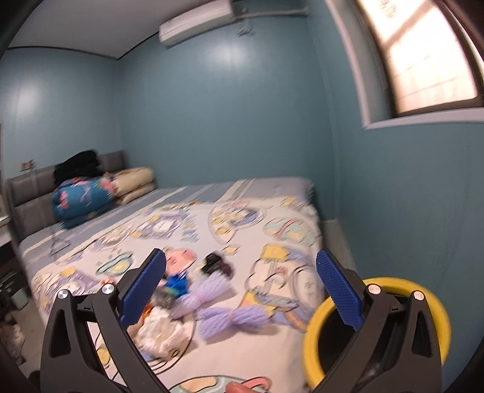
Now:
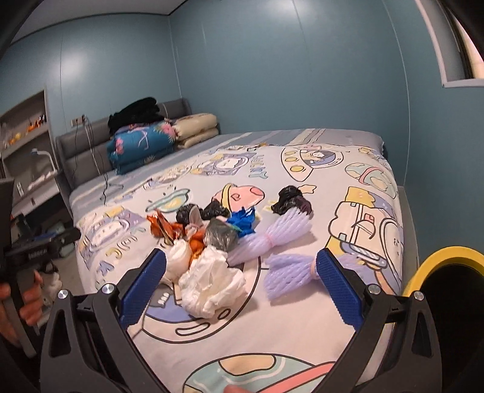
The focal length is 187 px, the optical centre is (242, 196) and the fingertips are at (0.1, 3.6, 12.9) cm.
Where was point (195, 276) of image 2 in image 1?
[149, 329]
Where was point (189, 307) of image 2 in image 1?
[150, 350]
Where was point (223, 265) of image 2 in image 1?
[167, 320]
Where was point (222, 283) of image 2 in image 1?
[169, 332]
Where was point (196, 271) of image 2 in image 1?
[149, 325]
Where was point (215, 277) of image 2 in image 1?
[163, 328]
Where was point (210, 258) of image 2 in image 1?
[157, 316]
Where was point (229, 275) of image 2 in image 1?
[172, 326]
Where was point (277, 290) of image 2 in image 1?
[208, 333]
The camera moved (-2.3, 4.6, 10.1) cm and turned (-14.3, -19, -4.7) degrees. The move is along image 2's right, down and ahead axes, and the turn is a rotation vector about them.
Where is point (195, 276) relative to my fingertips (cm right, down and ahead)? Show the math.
Match in image 1: (149, 329)
Lens distortion: too large to triangulate
Depth by eye ≈ 20.6 cm
Right of the camera ≈ -5.7 cm
Down from the camera ≈ 9.7 cm
From the fingertips = (right, down, depth) − fingertips = (-5.7, 9.7, 20.6) − (0.1, 3.6, 12.9) = (-5.8, 6.1, 7.7) cm
If I closed now, would that point be between the fingertips? no
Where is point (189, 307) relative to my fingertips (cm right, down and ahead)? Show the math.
Match in image 1: (150, 350)
Lens distortion: too large to triangulate
Depth by eye ≈ 18.5 cm
Right of the camera ≈ -6.2 cm
Down from the camera ≈ 13.1 cm
From the fingertips = (right, down, depth) − fingertips = (-6.2, 13.1, 18.5) − (0.1, 3.6, 12.9) = (-6.3, 9.5, 5.6) cm
If I closed now, would that point be between the fingertips? no
